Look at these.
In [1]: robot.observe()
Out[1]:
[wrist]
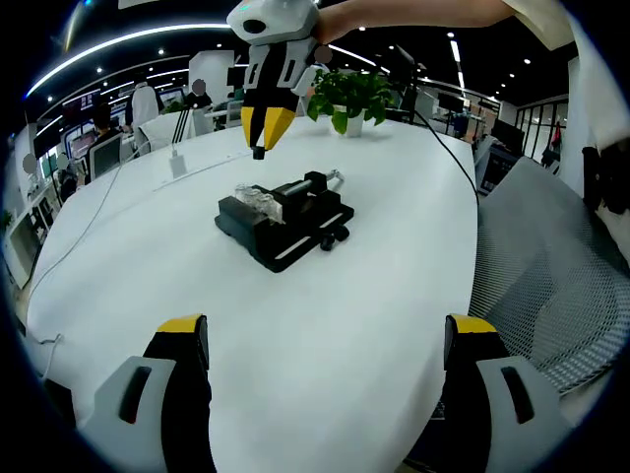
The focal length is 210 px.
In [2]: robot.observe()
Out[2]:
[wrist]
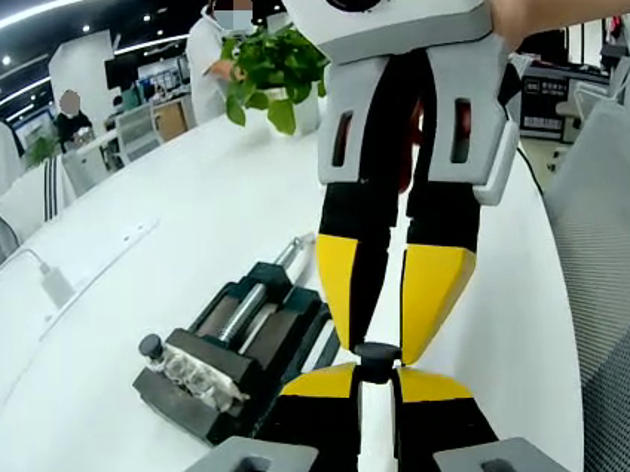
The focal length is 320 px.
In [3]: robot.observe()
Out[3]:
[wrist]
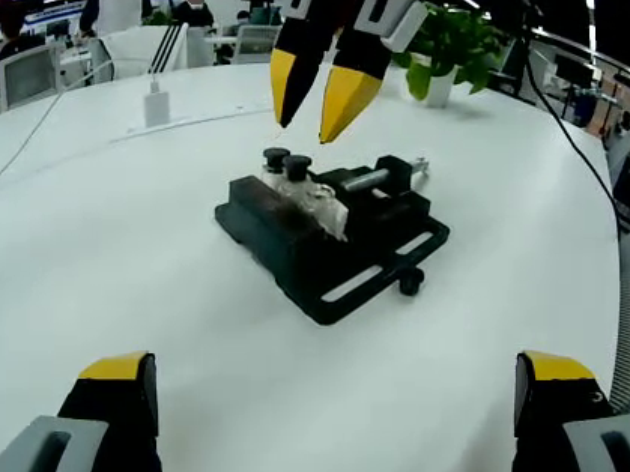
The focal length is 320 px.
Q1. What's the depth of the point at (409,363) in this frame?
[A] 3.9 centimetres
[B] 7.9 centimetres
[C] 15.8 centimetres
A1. C

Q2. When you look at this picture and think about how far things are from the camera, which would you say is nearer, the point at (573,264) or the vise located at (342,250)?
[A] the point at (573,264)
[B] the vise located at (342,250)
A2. B

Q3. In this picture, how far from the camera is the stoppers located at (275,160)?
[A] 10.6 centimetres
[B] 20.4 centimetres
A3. B

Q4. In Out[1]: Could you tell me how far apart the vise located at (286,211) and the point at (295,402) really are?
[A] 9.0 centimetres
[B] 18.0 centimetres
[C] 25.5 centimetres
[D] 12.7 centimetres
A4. B

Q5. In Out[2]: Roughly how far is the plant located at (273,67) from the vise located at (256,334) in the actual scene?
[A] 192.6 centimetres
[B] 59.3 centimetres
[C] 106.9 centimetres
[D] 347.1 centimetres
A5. B

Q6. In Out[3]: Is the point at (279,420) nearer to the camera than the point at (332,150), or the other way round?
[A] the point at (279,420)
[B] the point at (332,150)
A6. A

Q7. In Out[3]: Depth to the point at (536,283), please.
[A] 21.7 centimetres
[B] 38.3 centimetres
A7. A

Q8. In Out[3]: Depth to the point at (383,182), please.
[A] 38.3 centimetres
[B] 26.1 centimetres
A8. B

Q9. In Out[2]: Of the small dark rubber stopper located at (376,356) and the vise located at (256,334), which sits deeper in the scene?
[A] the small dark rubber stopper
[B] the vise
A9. B

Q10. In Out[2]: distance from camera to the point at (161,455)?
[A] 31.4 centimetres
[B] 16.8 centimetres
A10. B

